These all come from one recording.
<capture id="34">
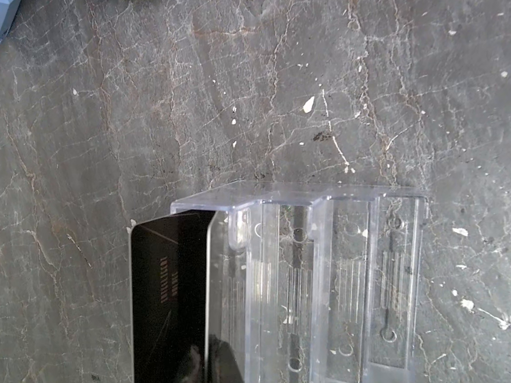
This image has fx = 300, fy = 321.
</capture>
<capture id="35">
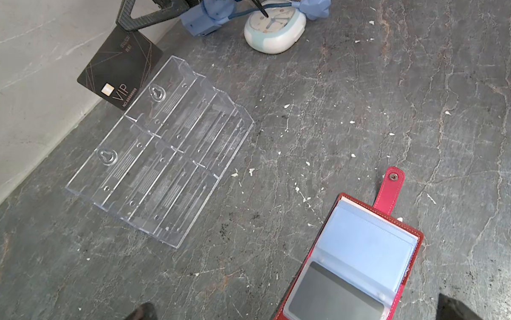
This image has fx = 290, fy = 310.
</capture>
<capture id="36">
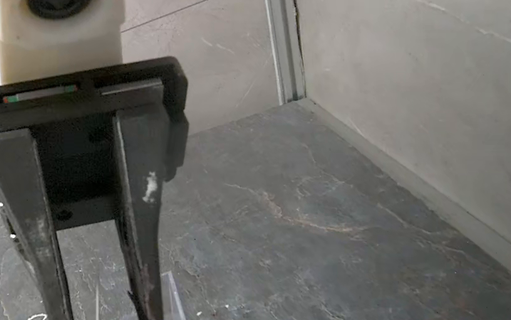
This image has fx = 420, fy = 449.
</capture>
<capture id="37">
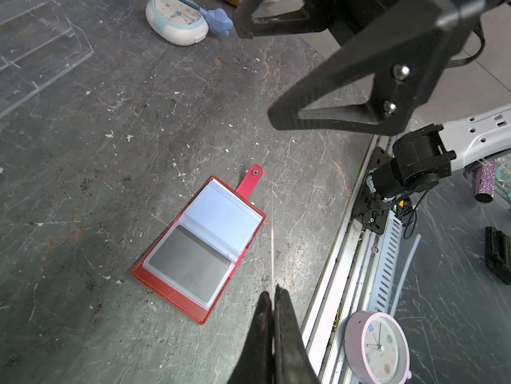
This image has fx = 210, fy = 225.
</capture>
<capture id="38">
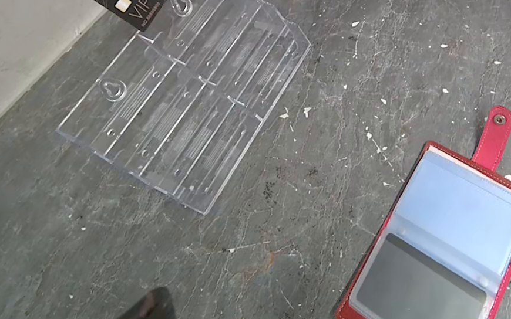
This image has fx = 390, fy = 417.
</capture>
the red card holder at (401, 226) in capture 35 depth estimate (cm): 30
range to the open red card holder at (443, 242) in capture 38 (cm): 30
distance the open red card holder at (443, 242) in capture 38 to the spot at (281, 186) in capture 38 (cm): 16
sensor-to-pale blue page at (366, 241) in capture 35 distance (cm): 30
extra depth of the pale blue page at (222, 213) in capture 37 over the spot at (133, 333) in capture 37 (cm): 6
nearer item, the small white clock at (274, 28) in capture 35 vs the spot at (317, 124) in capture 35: spot at (317, 124) in capture 35
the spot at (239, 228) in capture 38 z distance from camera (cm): 40
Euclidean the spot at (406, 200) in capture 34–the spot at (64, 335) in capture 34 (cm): 28
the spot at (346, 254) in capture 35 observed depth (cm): 31
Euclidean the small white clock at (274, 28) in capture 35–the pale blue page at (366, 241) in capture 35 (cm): 36
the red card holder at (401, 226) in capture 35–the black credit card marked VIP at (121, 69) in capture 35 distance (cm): 36
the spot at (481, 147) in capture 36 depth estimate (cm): 44
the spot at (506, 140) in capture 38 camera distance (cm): 29
